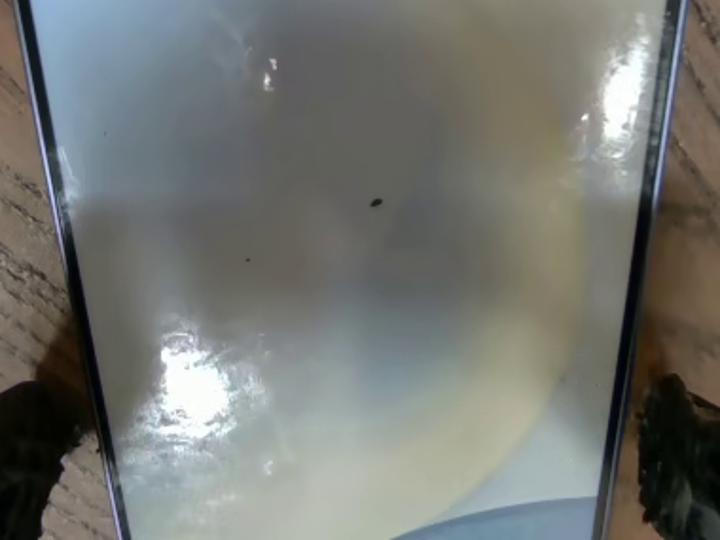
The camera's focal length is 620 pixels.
What forward advance puts the fingertips level with the phone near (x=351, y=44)? Give it in metres. Tell me briefly.
=> 0.009 m or so.
How much higher or lower than the tool line is the phone, as seen by the wrist camera? Give it in metres. Tell me briefly.
=> 0.055 m up.
